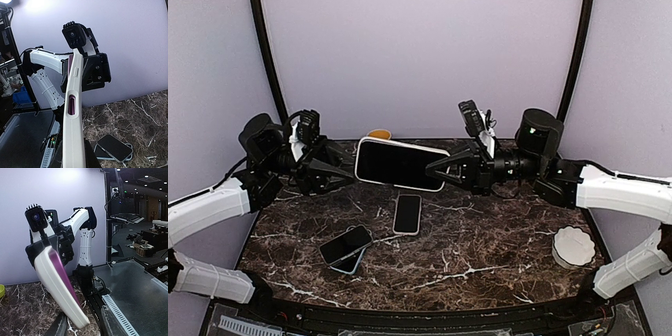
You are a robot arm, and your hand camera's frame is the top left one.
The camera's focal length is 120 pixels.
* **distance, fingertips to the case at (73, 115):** 37 mm.
